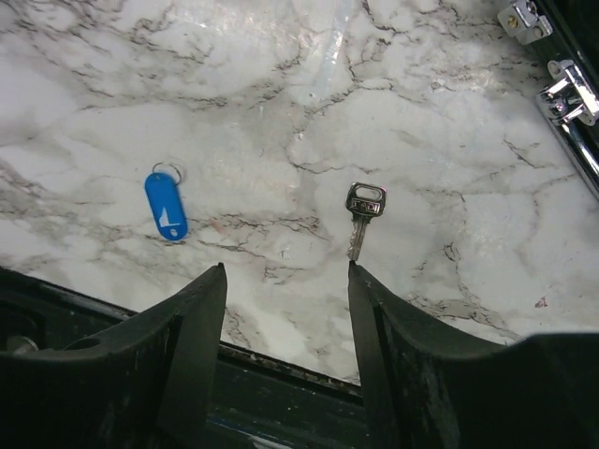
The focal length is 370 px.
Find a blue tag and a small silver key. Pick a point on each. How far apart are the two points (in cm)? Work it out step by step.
Blue tag: pixel (161, 189), depth ≈ 24.5 cm
Small silver key: pixel (367, 198), depth ≈ 23.1 cm
Offset across the image ≈ 13.5 cm
Depth offset = 24.5 - 23.1 = 1.4 cm
Total distance = √(offset across the image² + depth offset²) = √(13.5² + 1.4²) = 13.6 cm
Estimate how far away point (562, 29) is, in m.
0.155
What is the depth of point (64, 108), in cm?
24.1
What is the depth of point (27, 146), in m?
0.253
